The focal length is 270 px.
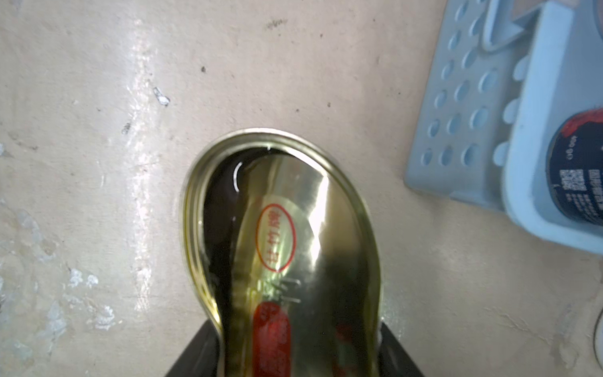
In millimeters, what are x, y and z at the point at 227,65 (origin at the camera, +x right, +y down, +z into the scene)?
(-38, -60, 139)

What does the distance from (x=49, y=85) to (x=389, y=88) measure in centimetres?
17.2

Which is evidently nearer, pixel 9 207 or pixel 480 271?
pixel 9 207

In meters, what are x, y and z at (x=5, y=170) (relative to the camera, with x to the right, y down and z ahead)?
(-0.142, -0.008, 0.125)

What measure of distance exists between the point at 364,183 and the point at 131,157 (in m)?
0.123

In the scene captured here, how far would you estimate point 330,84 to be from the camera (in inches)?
5.88

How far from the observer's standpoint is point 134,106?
0.132m

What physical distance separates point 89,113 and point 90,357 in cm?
11.5

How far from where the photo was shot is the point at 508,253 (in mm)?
162

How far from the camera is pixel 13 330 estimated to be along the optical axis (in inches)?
5.15

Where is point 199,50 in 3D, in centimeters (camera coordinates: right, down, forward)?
(-5.2, -6.6, 13.5)

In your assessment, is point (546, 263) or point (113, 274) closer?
point (113, 274)

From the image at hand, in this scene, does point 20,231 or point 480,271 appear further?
point 480,271

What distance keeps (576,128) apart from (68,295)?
257 mm

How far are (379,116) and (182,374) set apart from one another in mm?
141

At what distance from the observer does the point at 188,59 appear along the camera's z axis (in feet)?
0.442

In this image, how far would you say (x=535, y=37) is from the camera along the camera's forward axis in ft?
0.384

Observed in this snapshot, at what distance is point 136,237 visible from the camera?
136 millimetres

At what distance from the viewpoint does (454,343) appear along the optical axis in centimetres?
16.6

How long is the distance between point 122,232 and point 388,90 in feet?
0.521

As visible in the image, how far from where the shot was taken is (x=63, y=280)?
5.21 inches
